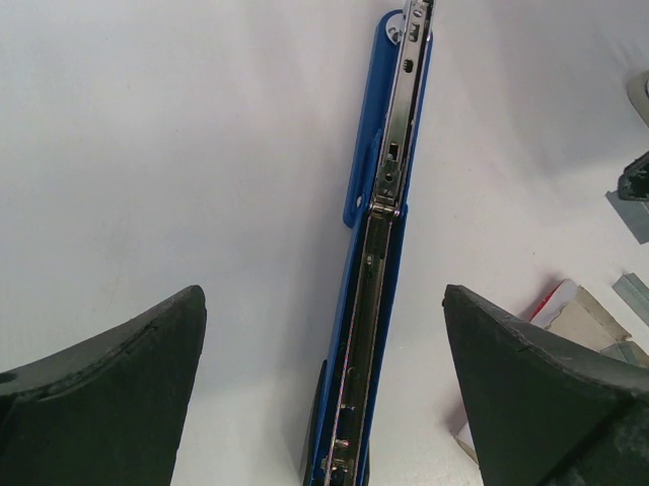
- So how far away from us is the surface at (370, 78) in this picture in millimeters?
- The depth is 264 millimeters.
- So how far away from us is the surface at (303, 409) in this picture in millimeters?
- The depth is 209 millimeters.
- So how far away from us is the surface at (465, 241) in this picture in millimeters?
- The depth is 249 millimeters.
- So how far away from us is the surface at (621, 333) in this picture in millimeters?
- The depth is 246 millimeters.
